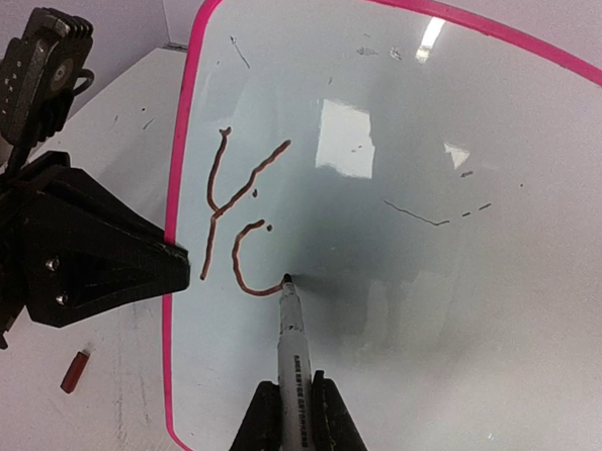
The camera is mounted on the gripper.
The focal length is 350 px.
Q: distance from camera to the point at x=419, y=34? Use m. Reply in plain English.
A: Relative to the camera, the point at x=419, y=34 sits at a depth of 0.103 m.
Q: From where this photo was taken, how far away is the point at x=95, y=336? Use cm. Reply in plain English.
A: The camera is separated from the point at x=95, y=336 by 29.0 cm.
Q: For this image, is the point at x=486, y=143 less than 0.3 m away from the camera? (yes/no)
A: Yes.
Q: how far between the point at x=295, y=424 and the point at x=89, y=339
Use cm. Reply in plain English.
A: The actual distance between the point at x=295, y=424 and the point at x=89, y=339 is close to 30.2 cm.
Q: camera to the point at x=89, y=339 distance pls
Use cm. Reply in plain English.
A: From where the picture was taken, the point at x=89, y=339 is about 28.8 cm away.
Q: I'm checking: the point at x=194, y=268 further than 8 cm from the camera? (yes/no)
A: Yes.
